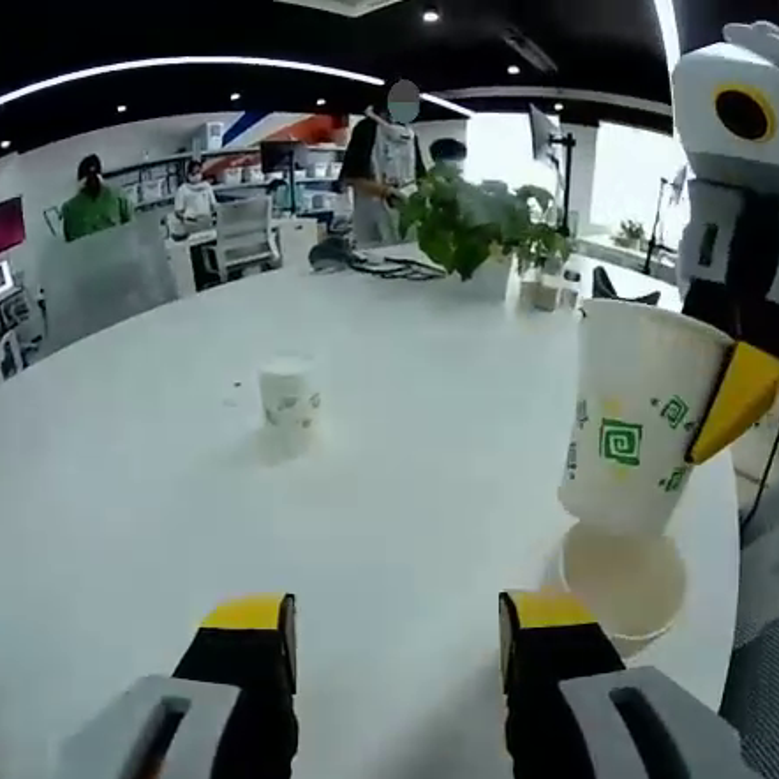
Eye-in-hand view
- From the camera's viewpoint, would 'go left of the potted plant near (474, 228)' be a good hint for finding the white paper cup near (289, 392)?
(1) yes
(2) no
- (1) yes
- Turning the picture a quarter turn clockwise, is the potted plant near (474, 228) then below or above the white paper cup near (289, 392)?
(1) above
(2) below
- (2) below
